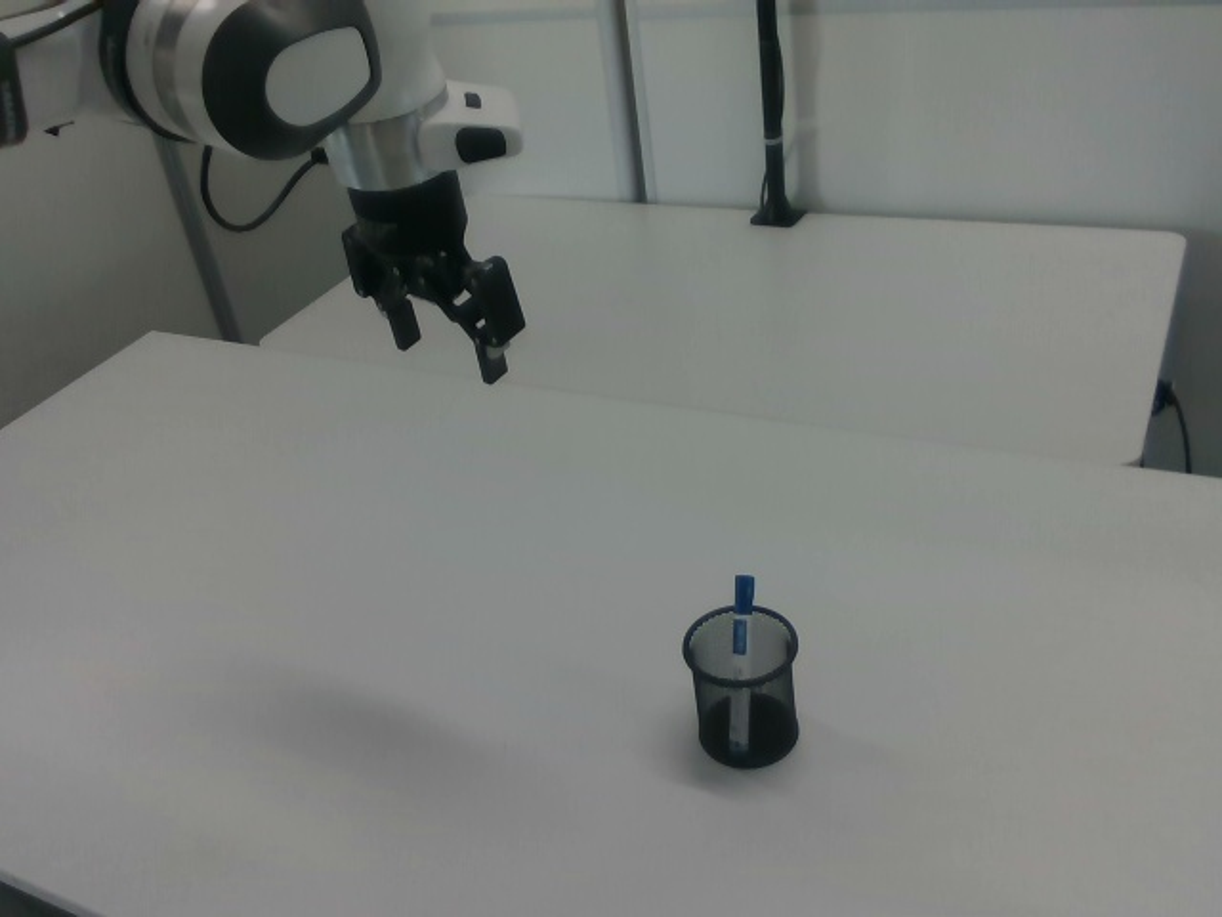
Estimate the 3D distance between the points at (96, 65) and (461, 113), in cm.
21.5
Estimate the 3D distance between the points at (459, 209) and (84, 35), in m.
0.249
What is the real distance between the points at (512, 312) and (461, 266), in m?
0.049
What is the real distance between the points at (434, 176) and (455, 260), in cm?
6.0
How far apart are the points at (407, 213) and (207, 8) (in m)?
0.185
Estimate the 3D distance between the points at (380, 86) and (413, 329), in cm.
24.3
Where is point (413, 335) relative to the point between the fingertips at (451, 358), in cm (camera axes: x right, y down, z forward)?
-3.3, -2.0, 2.0
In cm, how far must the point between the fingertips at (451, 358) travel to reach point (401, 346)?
4.4
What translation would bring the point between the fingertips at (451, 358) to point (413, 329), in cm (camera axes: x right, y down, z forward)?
-3.3, -2.4, 1.8
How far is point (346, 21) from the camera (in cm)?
65.1
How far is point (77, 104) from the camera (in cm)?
67.6
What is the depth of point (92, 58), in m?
0.672
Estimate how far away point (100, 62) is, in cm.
67.3
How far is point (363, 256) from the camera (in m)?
0.862
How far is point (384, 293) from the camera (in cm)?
86.5
